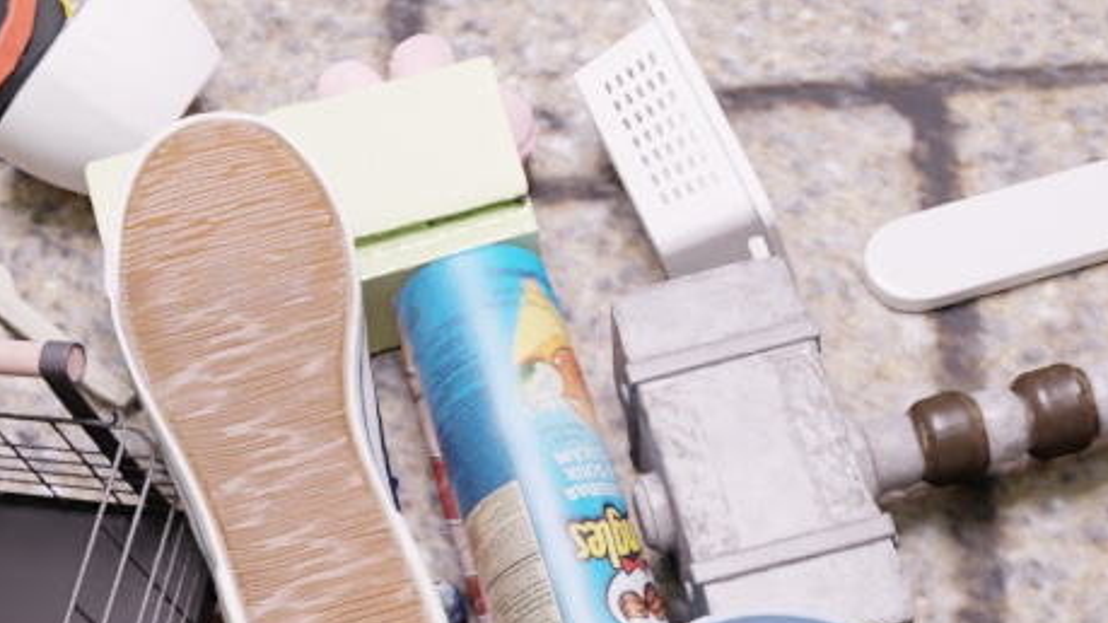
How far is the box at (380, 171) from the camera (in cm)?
96.9
